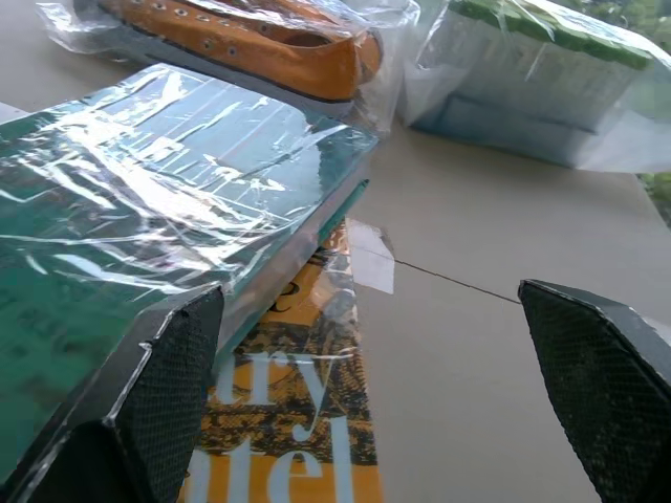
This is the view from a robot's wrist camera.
**I'd like the distance from the camera to the spot at 556,271.**
10.4 inches

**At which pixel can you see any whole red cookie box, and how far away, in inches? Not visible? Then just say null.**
null

**When you look at this photo, can you tell me which of the two, the spot at 254,407 or the book at 158,200, is positioned farther away from the camera that took it? Not visible? Then just say null.**
the book at 158,200

